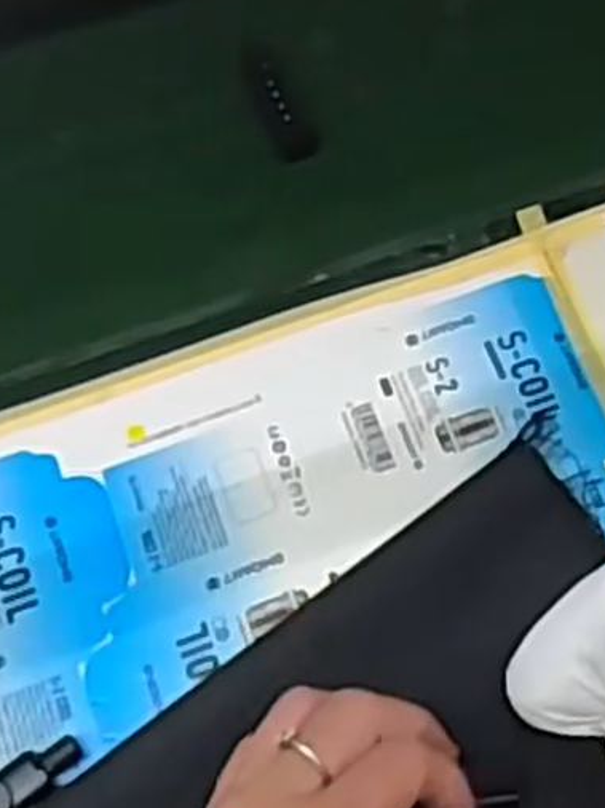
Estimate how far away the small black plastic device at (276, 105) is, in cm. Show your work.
Opposite edges: (245, 51), (307, 160)
True size ≈ 5.1 cm
Size in pixels = √((307 − 245)² + (160 − 51)²) = 125 px
Focal length ≈ 1210 px
Depth = focal length × true size ÷ size in pixels = 1210 × 5.1 ÷ 125 = 49.4 cm
